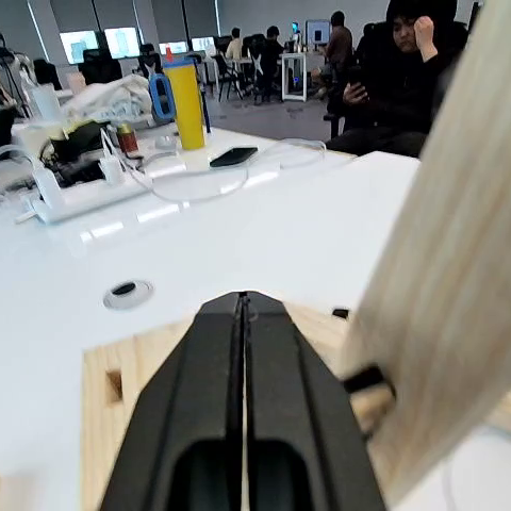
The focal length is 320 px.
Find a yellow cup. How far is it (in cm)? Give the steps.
Position in the image: (180, 82)
Edges: (156, 110), (201, 102)
Span in the image = √((201 − 156)² + (110 − 102)²) = 46 px
Physical span ≈ 12.2 cm
Distance from the camera = focal length × physical span / span in the image = 320 × 12.2 / 46 = 84.9 cm
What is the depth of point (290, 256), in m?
0.42
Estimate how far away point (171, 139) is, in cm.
98.1
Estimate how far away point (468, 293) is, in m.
0.08
